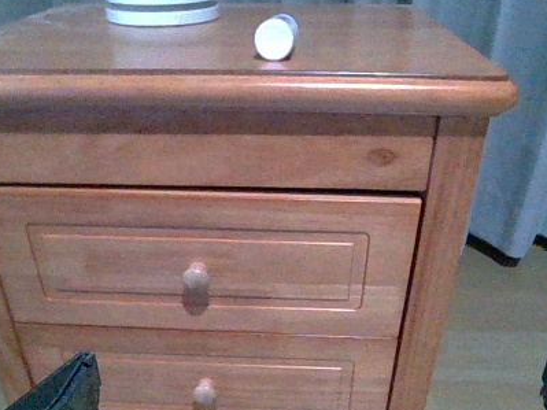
Where in the image do you see the cabinet, and how far from the camera (in inches)?
(110, 259), 18.9 inches
